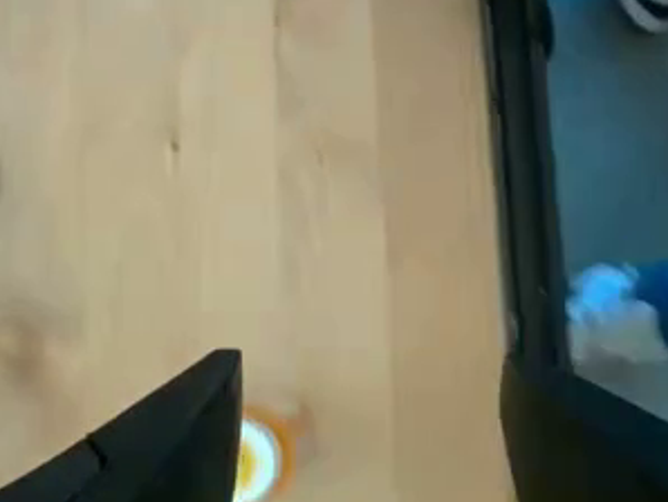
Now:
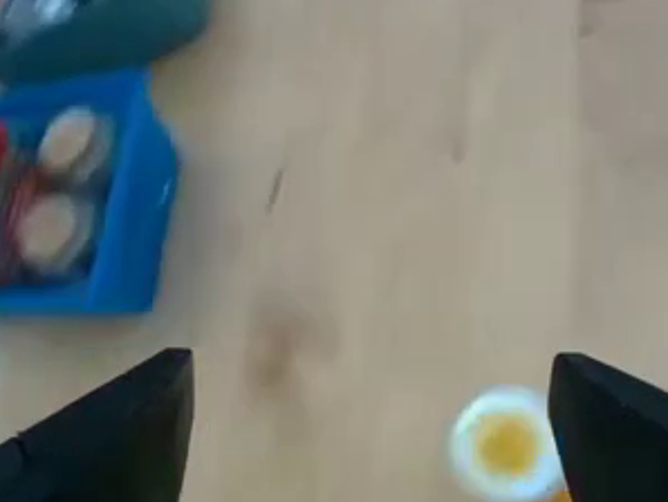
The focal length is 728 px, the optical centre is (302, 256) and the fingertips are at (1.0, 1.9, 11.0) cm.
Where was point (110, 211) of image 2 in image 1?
out of view
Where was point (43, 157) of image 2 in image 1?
out of view
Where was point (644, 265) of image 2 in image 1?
[336, 250]
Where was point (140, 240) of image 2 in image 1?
out of view
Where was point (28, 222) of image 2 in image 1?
out of view
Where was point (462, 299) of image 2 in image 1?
[191, 284]
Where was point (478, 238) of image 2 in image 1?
[199, 227]
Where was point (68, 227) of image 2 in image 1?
out of view
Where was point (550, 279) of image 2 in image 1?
[263, 264]
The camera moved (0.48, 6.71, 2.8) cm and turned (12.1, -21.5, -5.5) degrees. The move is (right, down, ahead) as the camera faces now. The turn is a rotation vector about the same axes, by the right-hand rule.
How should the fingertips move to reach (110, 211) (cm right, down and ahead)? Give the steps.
Same point in image 1: out of view, so can't triangulate
Depth ~ 31.0 cm
Right of the camera = (x - centre x) * depth / focal length = (110 - 302) * 31.0 / 728 = -8.2 cm
Down from the camera = (y - centre y) * depth / focal length = (211 - 256) * 31.0 / 728 = -1.9 cm
Offset = (right, down, depth) - fingertips = (-8.2, -1.9, 31.0) - (1.0, 1.9, 11.0) = (-9.2, -3.8, 20.0) cm
If I closed now, would that point be between the fingertips? no
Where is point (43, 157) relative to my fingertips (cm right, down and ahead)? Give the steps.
Same point in image 1: out of view, so can't triangulate
Depth ~ 33.4 cm
Right of the camera = (x - centre x) * depth / focal length = (43 - 302) * 33.4 / 728 = -11.9 cm
Down from the camera = (y - centre y) * depth / focal length = (157 - 256) * 33.4 / 728 = -4.5 cm
Offset = (right, down, depth) - fingertips = (-11.9, -4.5, 33.4) - (1.0, 1.9, 11.0) = (-12.9, -6.4, 22.4) cm
If I closed now, would that point be between the fingertips? no
